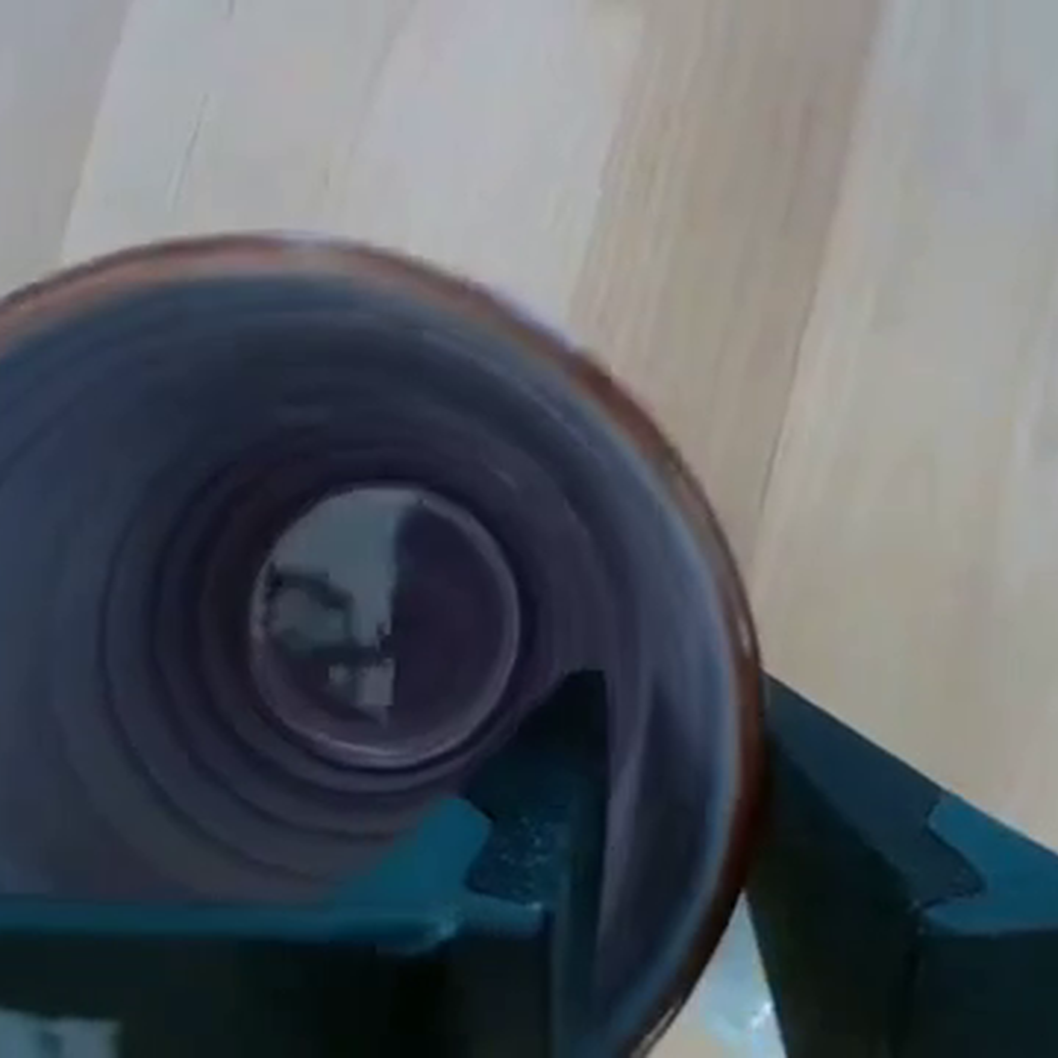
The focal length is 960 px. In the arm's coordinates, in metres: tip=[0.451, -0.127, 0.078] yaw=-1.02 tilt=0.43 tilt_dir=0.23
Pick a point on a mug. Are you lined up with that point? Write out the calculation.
Mug: at (239, 615)
Going straight down, the gripper lands at: (660, 704)
Error right in the image ≈ -0.061 m
Error up in the image ≈ 0.009 m
Image right, in the arm's axes = (cos(yaw), sin(yaw)) = (cos(-1.02), sin(-1.02)) = (0.523, -0.852)
Image up, in the arm's axes = (-sin(yaw), cos(yaw)) = (0.852, 0.523)
Move = error right × image right + error up × image up = -0.061 × (0.523, -0.852) + 0.009 × (0.852, 0.523) = (-0.024, 0.057) m
New position = tip + move = (0.451, -0.127) + (-0.024, 0.057) = (0.427, -0.070) m
Distance to move = √((-0.024)² + 0.057²) = 0.062 m
Lined up (within 0.02 m)? 0.062 ≥ 0.02, so no
